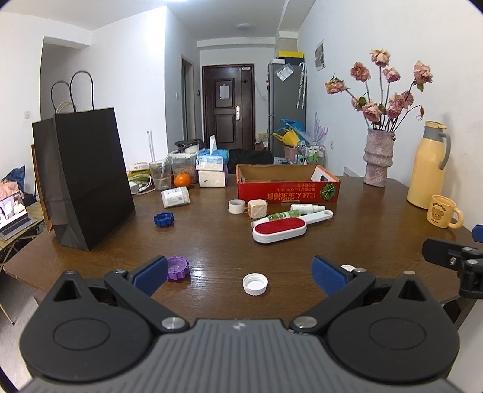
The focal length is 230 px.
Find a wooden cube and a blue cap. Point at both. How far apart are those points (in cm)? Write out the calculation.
Wooden cube: at (257, 209), depth ≈ 59.1 cm
Blue cap: at (163, 218), depth ≈ 57.7 cm
Gap across the image ≈ 24.9 cm
Depth gap = 59.1 - 57.7 = 1.4 cm
Total distance = √(gap across the image² + depth gap²) = √(24.9² + 1.4²) = 24.9 cm
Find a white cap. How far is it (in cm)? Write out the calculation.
Location: (255, 283)
Edge pixels: (242, 284), (268, 284)
Apparent span = 268 - 242 = 26 px
Real span ≈ 4.3 cm
Depth = focal length · real span / apparent span = 230 · 4.3 / 26 = 38.0 cm
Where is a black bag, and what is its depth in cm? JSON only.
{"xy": [87, 178], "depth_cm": 45.0}
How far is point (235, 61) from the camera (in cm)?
431.2
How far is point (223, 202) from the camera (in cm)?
70.7
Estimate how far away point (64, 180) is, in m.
0.37
